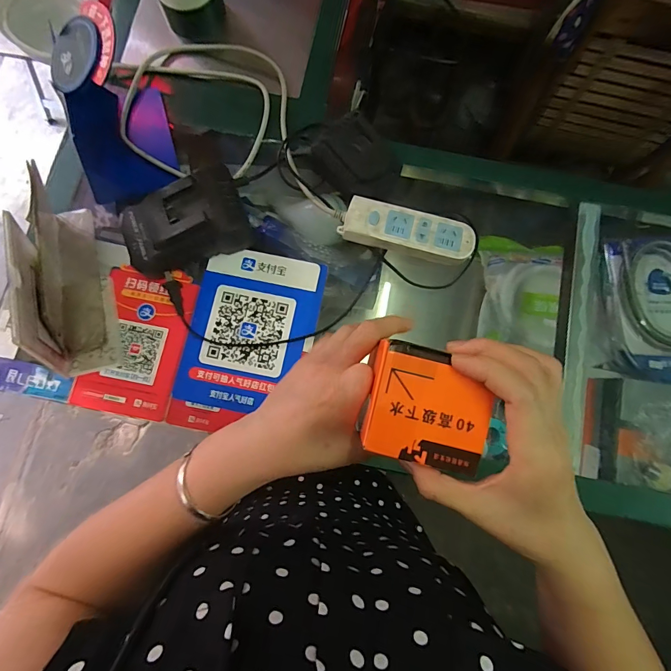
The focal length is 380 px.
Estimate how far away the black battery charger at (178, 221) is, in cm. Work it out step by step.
Opposite edges: (125, 245), (243, 204)
Real size: about 15.5 cm
Apparent size = sqrt((243 - 125)^2 + (245 - 204)^2) = 125 px
Depth = focal length * real size / apparent size = 380 * 15.5 / 125 = 47.1 cm
